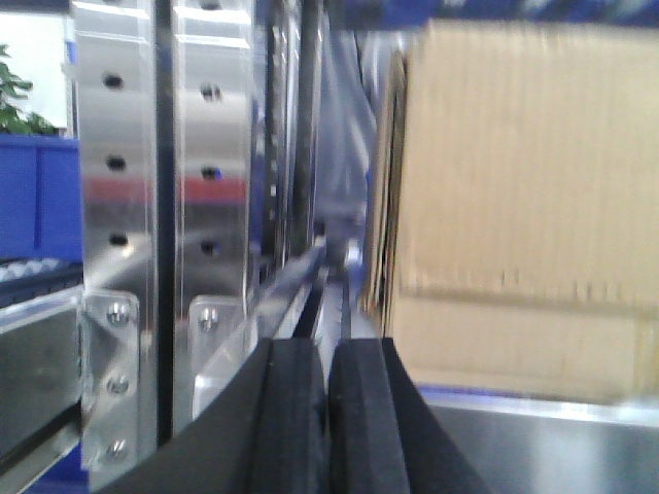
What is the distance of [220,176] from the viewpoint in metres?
0.321

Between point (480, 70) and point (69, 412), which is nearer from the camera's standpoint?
point (480, 70)

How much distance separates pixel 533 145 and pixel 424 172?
0.058m

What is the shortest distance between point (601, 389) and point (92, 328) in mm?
311

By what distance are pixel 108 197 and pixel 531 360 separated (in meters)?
0.269

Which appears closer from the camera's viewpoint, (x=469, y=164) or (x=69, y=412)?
(x=469, y=164)

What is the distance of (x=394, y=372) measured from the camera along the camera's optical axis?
0.298 feet

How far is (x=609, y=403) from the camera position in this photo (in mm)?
279

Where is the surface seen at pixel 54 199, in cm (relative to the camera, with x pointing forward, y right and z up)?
(75.5, -38.7, 3.7)

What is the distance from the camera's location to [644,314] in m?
0.278

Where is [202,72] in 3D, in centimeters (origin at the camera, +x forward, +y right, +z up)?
(30.9, -6.9, 9.2)

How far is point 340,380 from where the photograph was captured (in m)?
0.088

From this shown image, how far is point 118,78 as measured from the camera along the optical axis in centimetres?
30.5

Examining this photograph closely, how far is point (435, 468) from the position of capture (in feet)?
0.222

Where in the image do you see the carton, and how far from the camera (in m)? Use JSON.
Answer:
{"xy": [525, 196], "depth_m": 0.274}

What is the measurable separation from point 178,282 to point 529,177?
22.4 cm

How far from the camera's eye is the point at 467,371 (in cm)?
28.7
